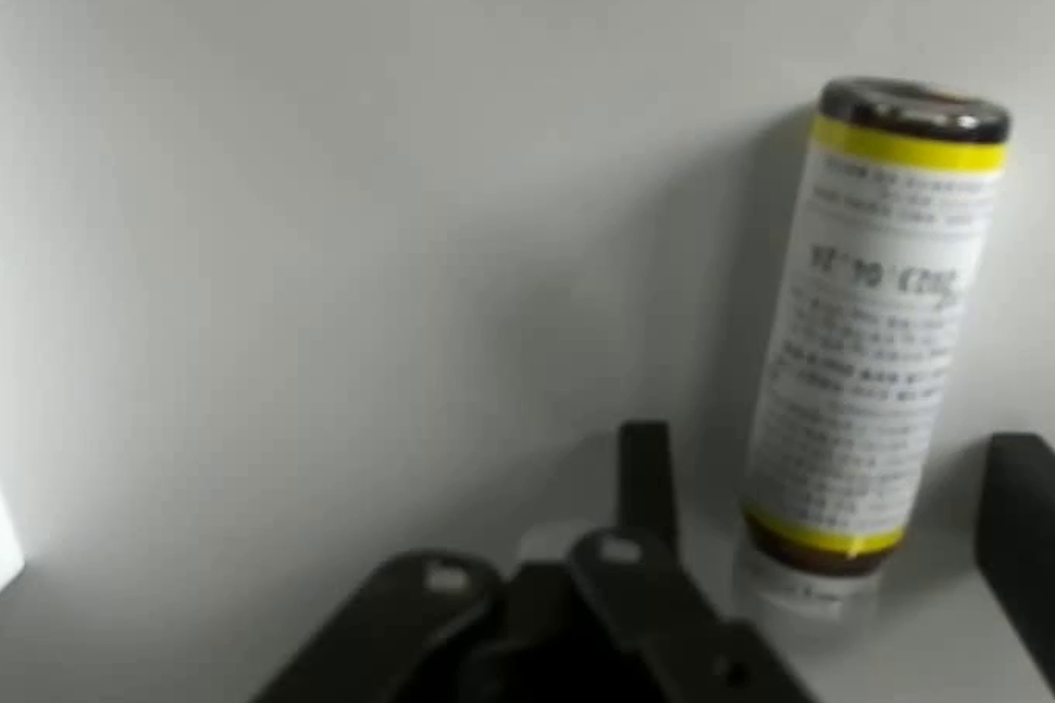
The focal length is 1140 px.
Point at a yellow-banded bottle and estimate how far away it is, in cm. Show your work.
Location: (877, 334)
Edges: (770, 329), (948, 369)
Span in the image = sqrt((948 - 770)**2 + (369 - 329)**2) = 182 px
Real span ~ 2.3 cm
Depth = focal length * real span / span in the image = 1140 * 2.3 / 182 = 14.4 cm
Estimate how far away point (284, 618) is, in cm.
19.8
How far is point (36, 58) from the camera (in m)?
0.168
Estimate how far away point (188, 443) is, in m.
0.188
